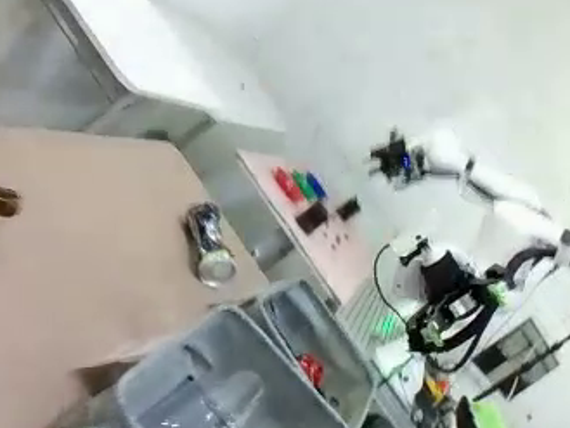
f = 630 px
How far is the dark can at x=208, y=243 from where the picture was taken (meters)? Number only.
0.91

Check if pixel x=373, y=32 is closer to camera than pixel x=111, y=59.
No.

From this vantage point, how far off is pixel x=531, y=101 (meters)? Number only.
3.22

Work out how far pixel x=553, y=312 is from the camera's viewpoint. (Unit: meters) Number only.
3.01

Give the 3D distance separating pixel x=111, y=59 and the dark can at x=208, y=243. (Unit: meters) Number only.
0.49

what is distance of pixel x=250, y=11 to the camera
(Unit: meters) Number only.
3.13

Tell me the distance from the viewpoint to pixel x=515, y=423. (Unit: meters) Number only.
3.23

